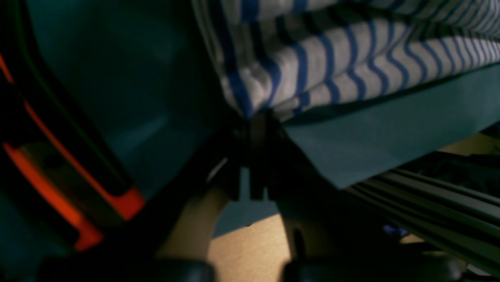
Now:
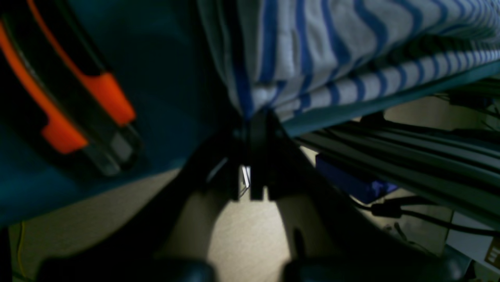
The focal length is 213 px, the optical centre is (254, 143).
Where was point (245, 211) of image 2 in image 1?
[256, 239]
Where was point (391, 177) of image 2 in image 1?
[398, 220]
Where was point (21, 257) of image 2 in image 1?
out of view
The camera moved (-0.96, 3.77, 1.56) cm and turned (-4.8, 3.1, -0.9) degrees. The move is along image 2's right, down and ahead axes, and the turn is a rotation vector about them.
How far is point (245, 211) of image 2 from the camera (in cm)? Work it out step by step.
In image 1: (256, 239)
Lens distortion: small
Without the rotation = (256, 239) rotated by (4.8, -3.1, 0.9) degrees = (243, 218)
Parallax in y = 218 - 211 = 7 px, too small to triangulate
Depth: about 93.1 cm
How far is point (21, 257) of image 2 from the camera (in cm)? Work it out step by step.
In image 1: out of view, so can't triangulate
Depth: about 77.1 cm
